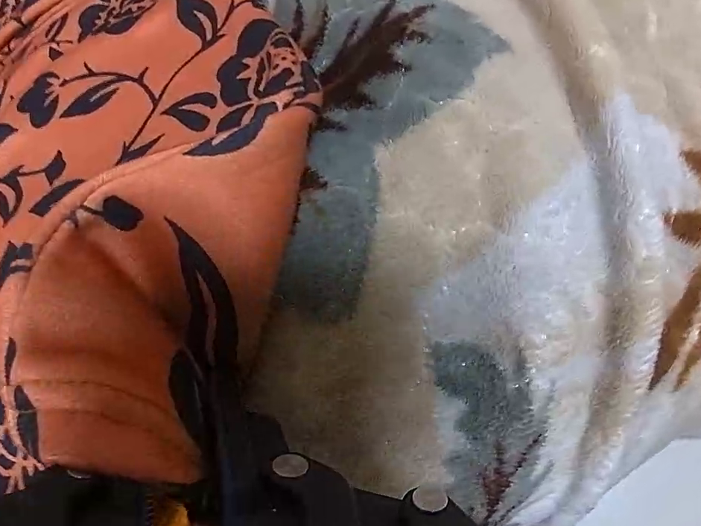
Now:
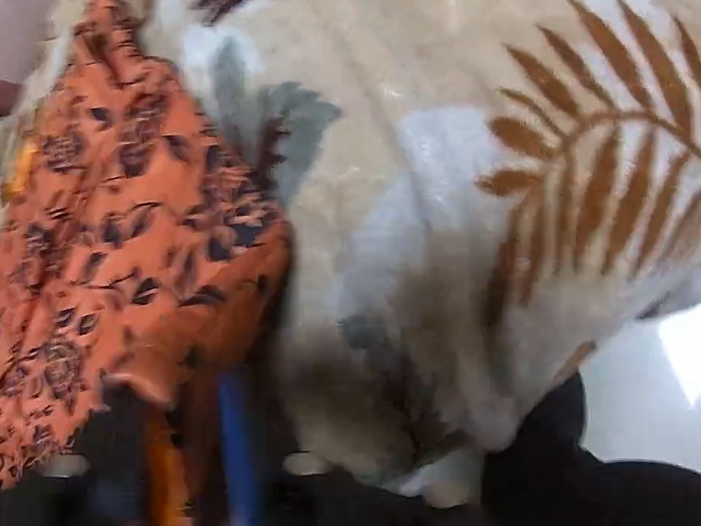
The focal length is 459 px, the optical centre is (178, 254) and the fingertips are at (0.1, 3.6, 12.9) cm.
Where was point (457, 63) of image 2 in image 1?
[655, 71]
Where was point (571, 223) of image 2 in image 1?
out of view
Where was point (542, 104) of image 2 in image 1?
out of view
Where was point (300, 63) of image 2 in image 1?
out of view
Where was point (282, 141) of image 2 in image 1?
[408, 45]
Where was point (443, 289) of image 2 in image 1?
[627, 338]
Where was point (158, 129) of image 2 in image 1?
out of view
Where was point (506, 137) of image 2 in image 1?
out of view
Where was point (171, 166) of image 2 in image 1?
[173, 34]
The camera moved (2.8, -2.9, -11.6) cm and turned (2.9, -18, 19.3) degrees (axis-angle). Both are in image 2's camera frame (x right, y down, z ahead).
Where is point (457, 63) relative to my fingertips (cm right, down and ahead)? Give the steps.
Same point in image 1: (655, 71)
Lens distortion: too large to triangulate
Estimated depth: about 14.7 cm
Right of the camera: about 11.1 cm
Down from the camera: about -7.6 cm
Offset = (right, down, depth) - fingertips = (11.1, -7.6, 14.7) - (0.1, 3.6, 12.9) = (11.0, -11.2, 1.8) cm
Is that point where the fingertips would close? no
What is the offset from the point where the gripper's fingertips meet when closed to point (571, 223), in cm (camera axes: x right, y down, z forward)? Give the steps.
Same point in image 1: out of view, so can't triangulate
Estimated depth: about 11.5 cm
Right of the camera: about 13.6 cm
Down from the camera: about -1.1 cm
Offset = (right, down, depth) - fingertips = (13.6, -1.1, 11.5) - (0.1, 3.6, 12.9) = (13.5, -4.7, -1.4) cm
Is that point where the fingertips would close? no
